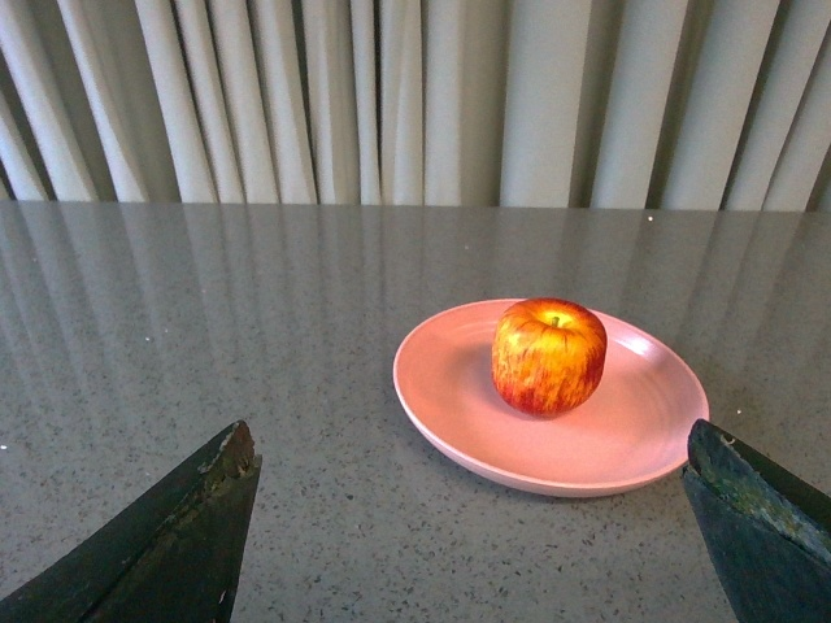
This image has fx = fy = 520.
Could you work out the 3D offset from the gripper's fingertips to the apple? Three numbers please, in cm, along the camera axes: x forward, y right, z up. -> (18.9, 6.6, 0.1)
